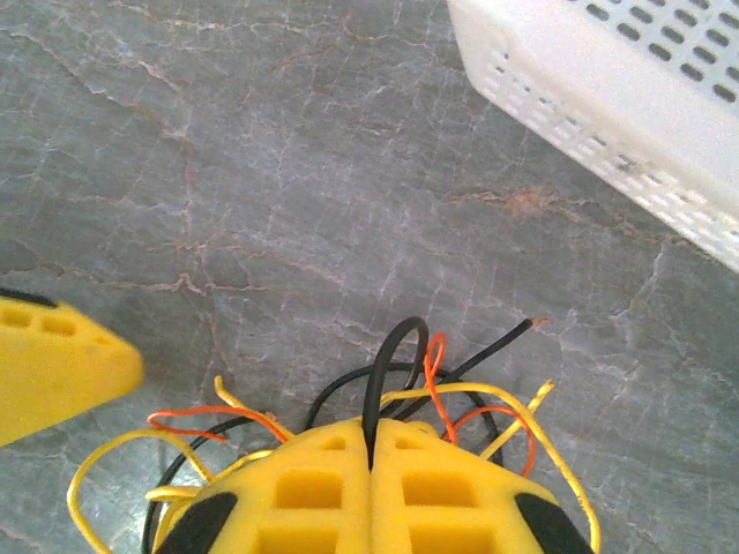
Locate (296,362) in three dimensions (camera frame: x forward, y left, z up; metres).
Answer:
(0.191, 0.033, -0.038)

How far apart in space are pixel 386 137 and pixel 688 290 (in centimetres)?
14.4

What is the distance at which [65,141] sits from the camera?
0.20 meters

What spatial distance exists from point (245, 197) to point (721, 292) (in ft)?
0.68

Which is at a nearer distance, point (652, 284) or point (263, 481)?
point (263, 481)

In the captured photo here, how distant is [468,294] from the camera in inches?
7.52

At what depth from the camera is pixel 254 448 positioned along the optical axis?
7.40 inches

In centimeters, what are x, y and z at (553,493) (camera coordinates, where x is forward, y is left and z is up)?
(18.3, -7.3, -9.0)

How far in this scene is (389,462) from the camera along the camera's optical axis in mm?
72

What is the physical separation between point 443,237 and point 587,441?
10.3 centimetres

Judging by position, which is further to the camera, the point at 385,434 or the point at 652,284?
the point at 652,284

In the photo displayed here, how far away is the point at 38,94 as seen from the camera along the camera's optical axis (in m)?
0.21

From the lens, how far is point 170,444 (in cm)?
18.9

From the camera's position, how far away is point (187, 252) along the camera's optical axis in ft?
0.65

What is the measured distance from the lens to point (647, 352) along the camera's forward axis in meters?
0.19

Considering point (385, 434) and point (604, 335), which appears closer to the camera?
point (385, 434)

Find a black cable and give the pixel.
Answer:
(389, 352)

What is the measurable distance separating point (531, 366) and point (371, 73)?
0.15 m
